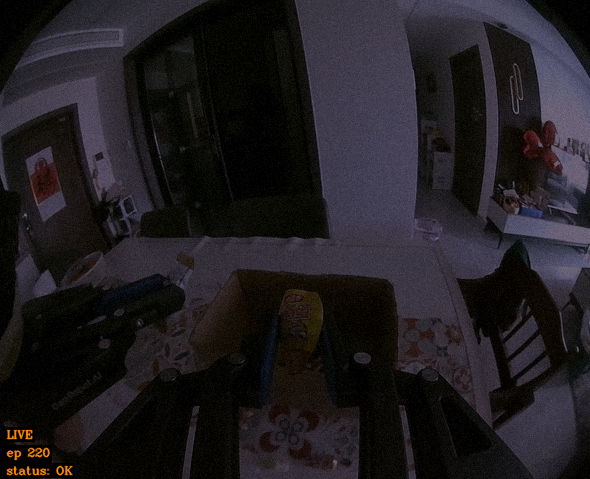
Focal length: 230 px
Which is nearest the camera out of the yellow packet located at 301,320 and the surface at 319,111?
yellow packet located at 301,320
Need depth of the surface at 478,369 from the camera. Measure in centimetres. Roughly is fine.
26
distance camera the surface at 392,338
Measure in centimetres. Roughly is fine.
22
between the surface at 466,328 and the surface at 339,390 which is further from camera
surface at 466,328
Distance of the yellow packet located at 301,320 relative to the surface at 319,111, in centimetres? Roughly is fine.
130
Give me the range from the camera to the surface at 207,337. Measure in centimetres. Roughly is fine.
27
